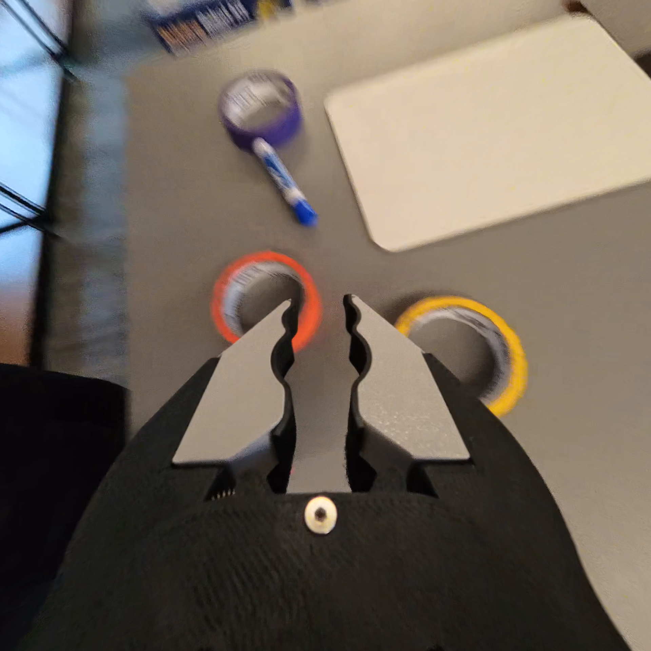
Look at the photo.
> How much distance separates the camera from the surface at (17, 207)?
Around 137 cm.
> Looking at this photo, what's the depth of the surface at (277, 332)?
Around 11 cm.
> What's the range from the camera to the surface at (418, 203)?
Around 28 cm.
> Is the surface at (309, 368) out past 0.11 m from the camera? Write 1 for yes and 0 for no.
1
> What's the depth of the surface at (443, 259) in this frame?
Around 26 cm.
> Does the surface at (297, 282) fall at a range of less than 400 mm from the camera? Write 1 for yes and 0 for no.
1
